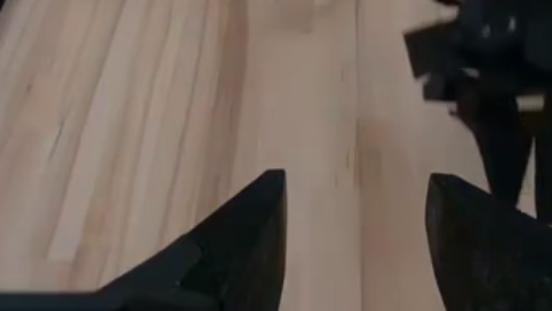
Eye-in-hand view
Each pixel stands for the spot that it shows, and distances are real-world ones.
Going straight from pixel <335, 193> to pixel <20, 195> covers 26.9 cm.
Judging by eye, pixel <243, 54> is 53.6 cm from the camera.
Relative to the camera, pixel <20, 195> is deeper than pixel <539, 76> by 18.5 cm.
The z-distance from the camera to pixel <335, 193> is 45.7 cm.
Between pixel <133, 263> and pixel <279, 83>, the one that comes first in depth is pixel <133, 263>.
